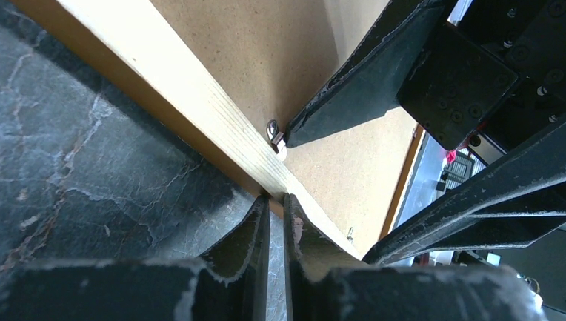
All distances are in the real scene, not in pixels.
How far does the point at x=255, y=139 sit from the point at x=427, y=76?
98 millimeters

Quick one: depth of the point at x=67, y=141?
82 millimeters

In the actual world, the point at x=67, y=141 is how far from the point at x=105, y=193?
19 millimeters

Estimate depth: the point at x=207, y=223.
135 millimeters

